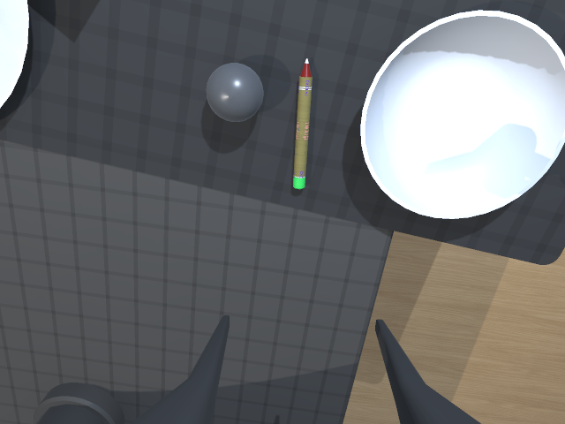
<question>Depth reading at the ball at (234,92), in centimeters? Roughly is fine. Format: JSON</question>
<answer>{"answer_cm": 27}</answer>
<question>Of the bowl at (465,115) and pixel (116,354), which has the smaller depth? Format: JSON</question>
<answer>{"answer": "bowl at (465,115)"}</answer>
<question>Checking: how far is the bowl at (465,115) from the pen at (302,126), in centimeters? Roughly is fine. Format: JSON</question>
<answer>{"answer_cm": 12}</answer>
